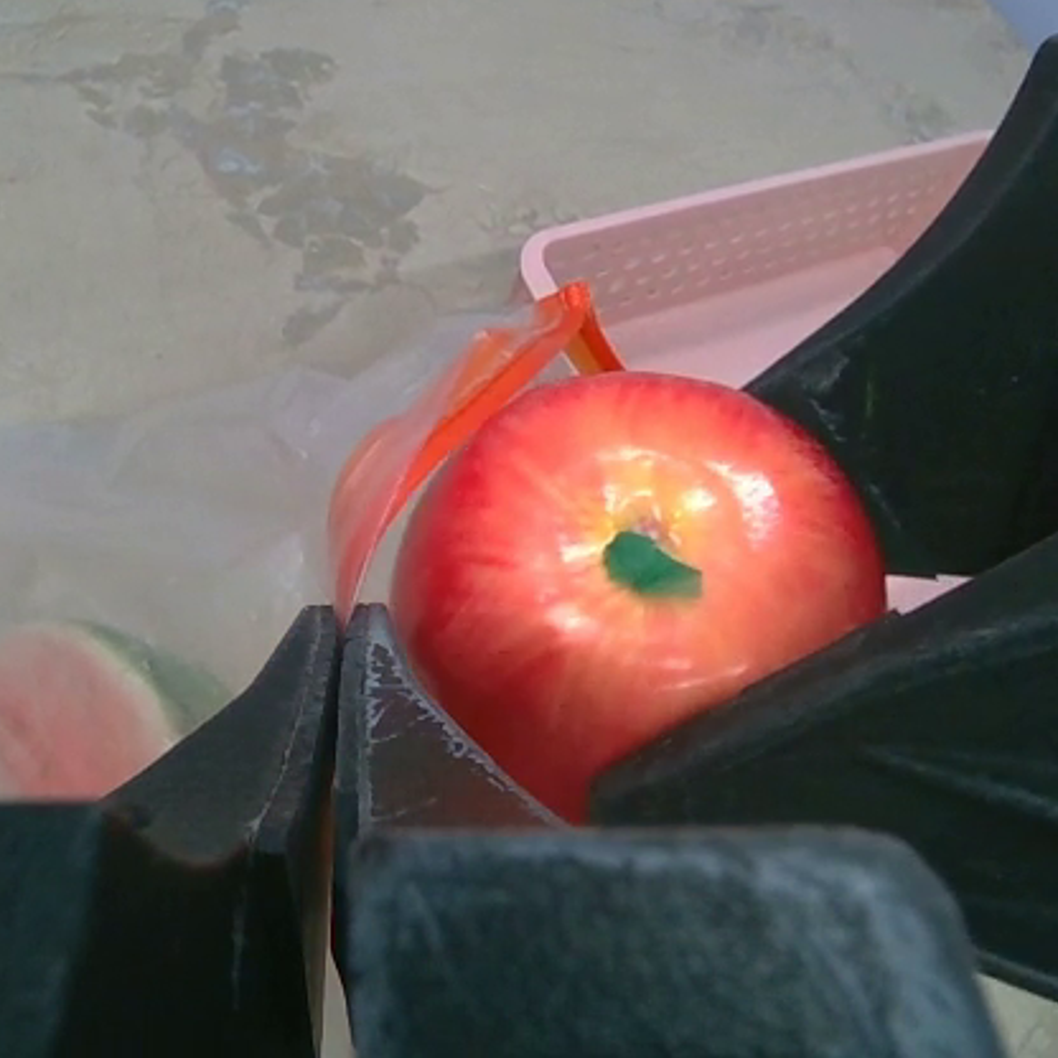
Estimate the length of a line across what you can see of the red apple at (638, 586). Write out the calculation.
Physical size ≈ 5.2 cm
Edges: (512, 402), (716, 700)
Size in pixels = √((716 − 512)² + (700 − 402)²) = 361 px
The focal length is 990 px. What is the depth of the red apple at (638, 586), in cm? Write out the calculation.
Distance from the camera = focal length × physical size ÷ size in pixels = 990 × 5.2 ÷ 361 = 14.3 cm
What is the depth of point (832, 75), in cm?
59.9
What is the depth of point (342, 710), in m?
0.101
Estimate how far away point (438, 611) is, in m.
0.136
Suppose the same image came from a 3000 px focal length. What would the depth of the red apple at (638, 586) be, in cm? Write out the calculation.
Distance from the camera = focal length × physical size ÷ size in pixels = 3000 × 5.2 ÷ 361 = 43.2 cm
